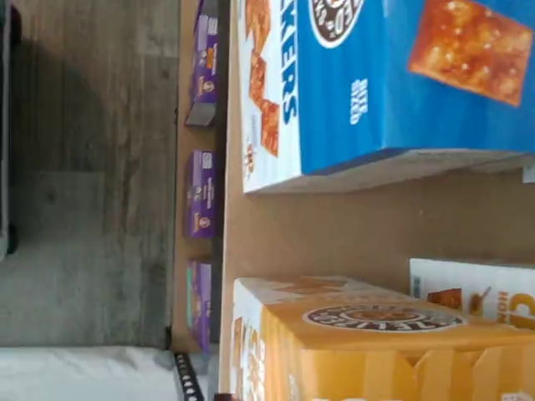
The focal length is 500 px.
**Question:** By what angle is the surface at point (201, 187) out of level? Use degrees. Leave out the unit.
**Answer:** 4

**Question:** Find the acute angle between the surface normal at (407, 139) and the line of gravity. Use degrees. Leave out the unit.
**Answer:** 19

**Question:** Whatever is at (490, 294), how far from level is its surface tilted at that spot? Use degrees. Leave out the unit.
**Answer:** 87

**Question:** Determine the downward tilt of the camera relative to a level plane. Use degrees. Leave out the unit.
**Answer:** 75

